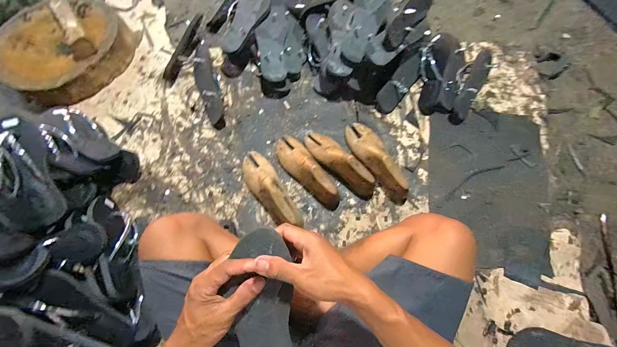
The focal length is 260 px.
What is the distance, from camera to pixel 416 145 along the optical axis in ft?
2.39

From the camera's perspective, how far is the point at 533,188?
65.8 cm

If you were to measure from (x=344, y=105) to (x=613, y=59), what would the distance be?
0.82 metres

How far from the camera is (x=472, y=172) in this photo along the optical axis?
0.70 metres

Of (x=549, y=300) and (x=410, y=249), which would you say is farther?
(x=549, y=300)

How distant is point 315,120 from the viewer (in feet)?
2.50

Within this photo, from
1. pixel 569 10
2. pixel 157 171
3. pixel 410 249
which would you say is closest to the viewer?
pixel 410 249

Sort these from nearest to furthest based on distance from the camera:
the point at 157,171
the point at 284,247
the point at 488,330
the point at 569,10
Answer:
the point at 284,247 → the point at 488,330 → the point at 157,171 → the point at 569,10

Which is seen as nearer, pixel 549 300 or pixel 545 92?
pixel 549 300

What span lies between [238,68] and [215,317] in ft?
2.35

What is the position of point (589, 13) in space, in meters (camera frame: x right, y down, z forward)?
(0.916, -0.521, 0.851)

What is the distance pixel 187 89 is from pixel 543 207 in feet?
3.33

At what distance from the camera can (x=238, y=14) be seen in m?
0.76

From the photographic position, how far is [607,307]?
0.60 m

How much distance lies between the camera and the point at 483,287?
61.8cm

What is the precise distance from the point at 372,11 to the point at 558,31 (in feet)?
2.08

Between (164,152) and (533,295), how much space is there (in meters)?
0.99

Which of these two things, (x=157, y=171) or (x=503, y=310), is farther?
(x=157, y=171)

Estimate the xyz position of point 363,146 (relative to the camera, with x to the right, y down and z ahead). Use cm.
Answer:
(14.4, -7.2, 68.9)

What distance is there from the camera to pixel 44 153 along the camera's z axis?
55.5cm

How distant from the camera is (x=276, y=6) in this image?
78.0cm

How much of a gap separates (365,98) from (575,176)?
587mm

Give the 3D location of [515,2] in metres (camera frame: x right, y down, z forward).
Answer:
(0.698, -0.575, 0.878)
